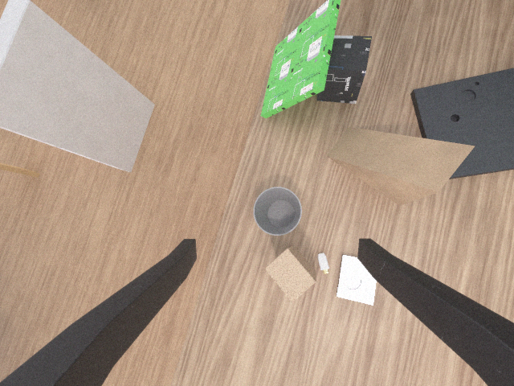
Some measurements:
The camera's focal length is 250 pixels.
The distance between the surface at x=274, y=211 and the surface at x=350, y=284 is 169 mm.
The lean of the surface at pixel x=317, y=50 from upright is 43 degrees.
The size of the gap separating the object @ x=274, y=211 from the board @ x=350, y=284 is 89 mm.
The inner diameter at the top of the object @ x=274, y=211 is 72 mm.
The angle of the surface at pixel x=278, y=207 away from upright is 90 degrees.
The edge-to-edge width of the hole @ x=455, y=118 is 13 mm.
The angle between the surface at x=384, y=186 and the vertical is 0 degrees.
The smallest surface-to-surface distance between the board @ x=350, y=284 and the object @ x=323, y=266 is 16 mm.
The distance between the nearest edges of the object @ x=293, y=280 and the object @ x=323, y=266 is 8 mm.
